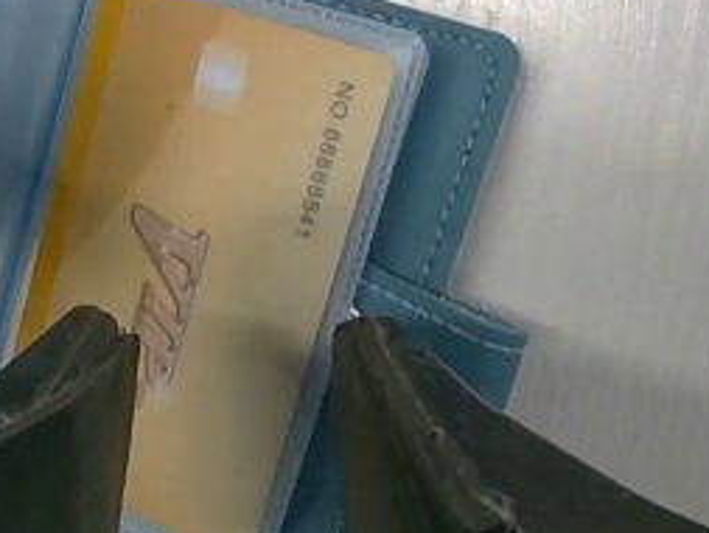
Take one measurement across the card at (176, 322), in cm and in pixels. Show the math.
Actual size ≈ 8.6 cm
Edge pixels: (128, 515), (255, 12)
Size in pixels = √((255 - 128)² + (515 - 12)²) = 519 px
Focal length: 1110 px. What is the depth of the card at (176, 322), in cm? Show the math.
Distance from the camera = focal length × actual size / size in pixels = 1110 × 8.6 / 519 = 18.4 cm
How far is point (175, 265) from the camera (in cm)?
17.9
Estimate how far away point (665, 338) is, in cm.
17.5
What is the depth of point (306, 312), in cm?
17.0
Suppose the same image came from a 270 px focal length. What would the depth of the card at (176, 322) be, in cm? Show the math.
Distance from the camera = focal length × actual size / size in pixels = 270 × 8.6 / 519 = 4.5 cm
